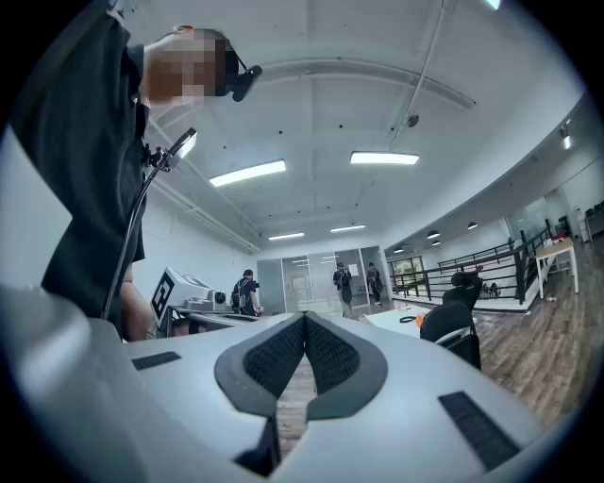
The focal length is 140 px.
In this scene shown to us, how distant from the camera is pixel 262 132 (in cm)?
204.5

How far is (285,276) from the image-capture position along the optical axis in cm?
549.9

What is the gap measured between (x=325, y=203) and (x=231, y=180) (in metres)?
3.216

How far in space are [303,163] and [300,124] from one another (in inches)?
37.55

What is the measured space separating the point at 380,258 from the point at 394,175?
3366mm

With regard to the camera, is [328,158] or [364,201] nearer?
[328,158]

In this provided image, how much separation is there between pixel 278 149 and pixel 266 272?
4494 mm

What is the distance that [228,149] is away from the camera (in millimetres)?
2216

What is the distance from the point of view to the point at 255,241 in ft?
18.720

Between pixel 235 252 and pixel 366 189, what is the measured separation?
4.720 meters

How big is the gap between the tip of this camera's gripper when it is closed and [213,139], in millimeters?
3062

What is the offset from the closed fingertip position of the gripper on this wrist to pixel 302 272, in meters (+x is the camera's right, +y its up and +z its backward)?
(-0.128, -1.192, -5.420)

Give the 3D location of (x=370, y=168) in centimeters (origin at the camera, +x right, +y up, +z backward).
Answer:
(162.0, 182.2, -316.6)

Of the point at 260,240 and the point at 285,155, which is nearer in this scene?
the point at 285,155

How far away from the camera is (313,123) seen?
1996 millimetres

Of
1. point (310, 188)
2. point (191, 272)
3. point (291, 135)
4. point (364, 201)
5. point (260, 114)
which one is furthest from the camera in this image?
point (364, 201)

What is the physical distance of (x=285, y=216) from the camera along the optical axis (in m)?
5.103

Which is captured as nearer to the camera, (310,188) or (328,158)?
(328,158)

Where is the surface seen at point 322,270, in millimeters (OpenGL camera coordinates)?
(647, -1168, -5511)

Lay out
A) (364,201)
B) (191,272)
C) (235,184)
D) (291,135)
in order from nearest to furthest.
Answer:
(291,135) → (191,272) → (235,184) → (364,201)

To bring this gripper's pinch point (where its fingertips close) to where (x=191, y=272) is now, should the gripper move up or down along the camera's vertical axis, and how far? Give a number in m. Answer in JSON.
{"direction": "down", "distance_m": 0.645}

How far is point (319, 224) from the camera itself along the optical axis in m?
5.862

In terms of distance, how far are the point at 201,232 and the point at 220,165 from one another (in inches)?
67.77

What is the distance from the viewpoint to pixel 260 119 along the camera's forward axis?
180.4 cm

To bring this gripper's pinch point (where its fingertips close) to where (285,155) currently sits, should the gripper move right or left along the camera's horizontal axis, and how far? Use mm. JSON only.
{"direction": "left", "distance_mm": 407}

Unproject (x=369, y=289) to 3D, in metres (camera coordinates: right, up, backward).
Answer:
(2.544, -1.941, -5.250)

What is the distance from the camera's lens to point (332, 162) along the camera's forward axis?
9.727 feet
